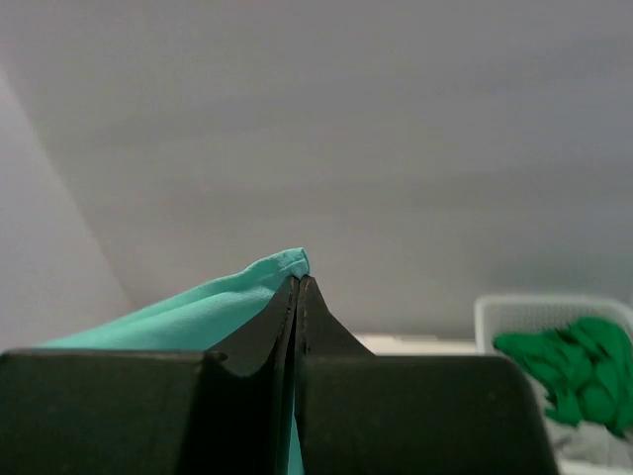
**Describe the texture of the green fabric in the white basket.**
Crumpled and wrinkled

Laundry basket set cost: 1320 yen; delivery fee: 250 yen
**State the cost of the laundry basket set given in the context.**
The laundry basket set costs 1320 yen.

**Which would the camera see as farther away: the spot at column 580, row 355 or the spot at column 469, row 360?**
The spot at column 580, row 355

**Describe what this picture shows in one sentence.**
A dark gripper holds up a piece of teal cloth in front of a plain pale grey surface, with a white basket of green and white fabric off to the right.

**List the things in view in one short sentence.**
A dark gripper, a teal cloth, and a white basket holding green and white fabric are in view.

